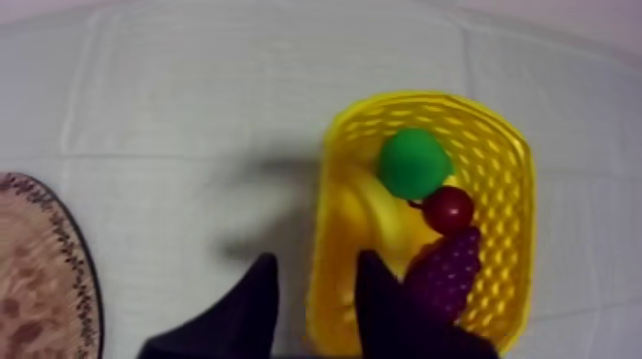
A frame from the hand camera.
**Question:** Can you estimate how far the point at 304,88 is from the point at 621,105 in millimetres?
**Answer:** 455mm

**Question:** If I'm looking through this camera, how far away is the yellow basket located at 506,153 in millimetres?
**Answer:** 297mm

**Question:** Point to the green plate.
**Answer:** Green plate not visible

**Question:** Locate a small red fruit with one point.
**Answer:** 449,209

